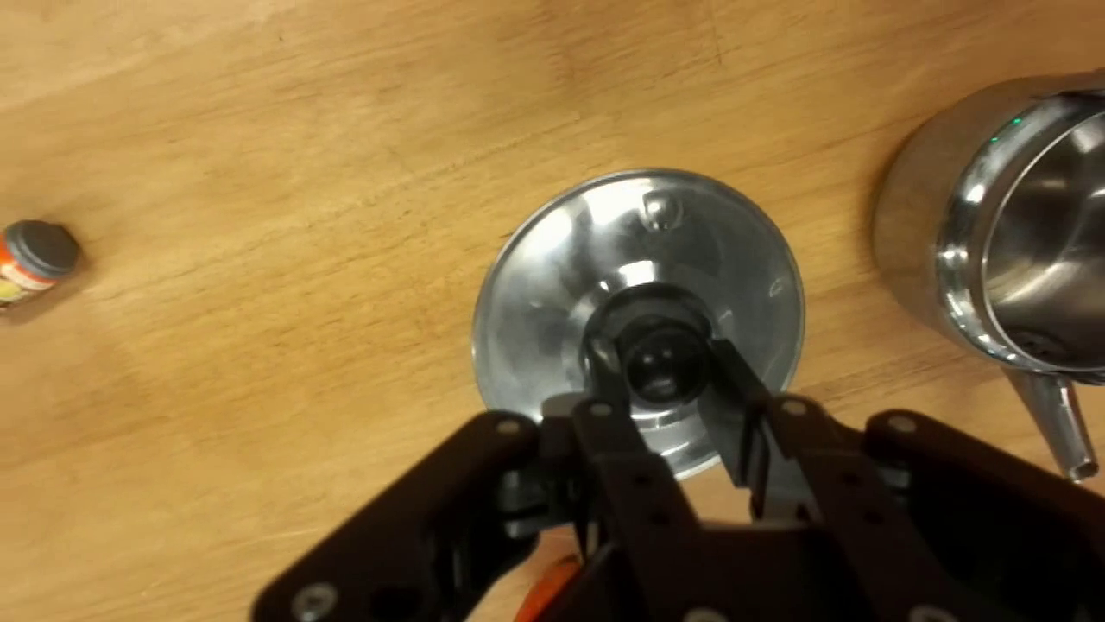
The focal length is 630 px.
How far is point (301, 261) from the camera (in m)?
0.295
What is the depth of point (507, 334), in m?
0.183
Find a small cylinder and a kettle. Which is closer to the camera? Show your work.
Small cylinder: at (39, 251), depth ≈ 27.6 cm
Kettle: at (933, 225), depth ≈ 24.0 cm
Depths: 24.0 < 27.6
Closer: kettle
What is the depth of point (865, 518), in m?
0.089
